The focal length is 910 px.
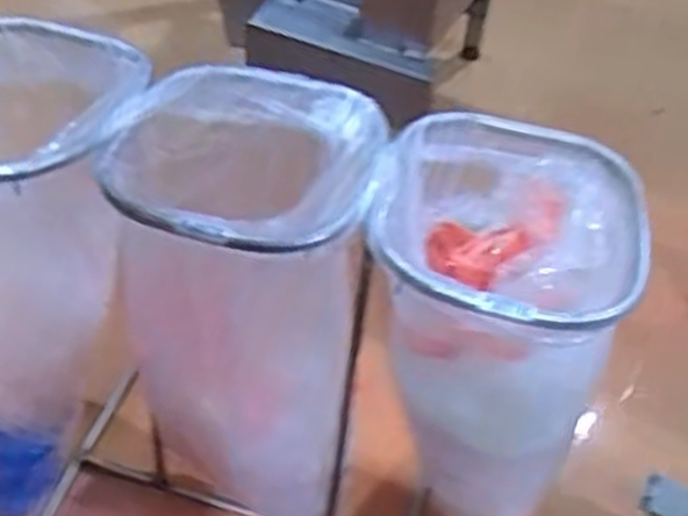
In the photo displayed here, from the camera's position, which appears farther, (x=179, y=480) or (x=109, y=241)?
(x=179, y=480)

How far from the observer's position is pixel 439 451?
135.8 centimetres

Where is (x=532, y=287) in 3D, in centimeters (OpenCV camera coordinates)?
(21.8, 3.4, 105.4)

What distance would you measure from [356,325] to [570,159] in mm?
370

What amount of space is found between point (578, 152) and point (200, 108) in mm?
531

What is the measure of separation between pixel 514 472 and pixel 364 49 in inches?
71.07

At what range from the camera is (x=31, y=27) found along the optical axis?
4.206 ft

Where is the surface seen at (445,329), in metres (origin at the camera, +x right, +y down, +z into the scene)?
(0.117, 0.082, 1.054)

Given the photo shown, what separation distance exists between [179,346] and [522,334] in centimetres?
51.8

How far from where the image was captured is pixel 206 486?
5.470 feet

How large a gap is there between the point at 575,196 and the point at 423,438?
1.366 ft

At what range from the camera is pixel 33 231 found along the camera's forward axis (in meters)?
1.226

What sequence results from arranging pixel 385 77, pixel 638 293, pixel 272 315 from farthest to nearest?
1. pixel 385 77
2. pixel 272 315
3. pixel 638 293

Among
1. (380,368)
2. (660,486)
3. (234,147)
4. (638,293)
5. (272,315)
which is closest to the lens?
(638,293)

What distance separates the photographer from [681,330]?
2.204m

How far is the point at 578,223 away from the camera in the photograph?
45.67 inches

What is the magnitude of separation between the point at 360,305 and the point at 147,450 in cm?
70.2

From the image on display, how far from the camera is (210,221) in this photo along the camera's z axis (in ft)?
3.249

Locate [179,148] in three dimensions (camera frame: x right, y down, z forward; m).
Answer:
(-0.228, -0.152, 1.258)

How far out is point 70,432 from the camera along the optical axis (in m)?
1.469

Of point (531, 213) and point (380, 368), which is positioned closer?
point (531, 213)

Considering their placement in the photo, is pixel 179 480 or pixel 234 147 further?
pixel 179 480

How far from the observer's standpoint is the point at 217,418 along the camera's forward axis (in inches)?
53.25
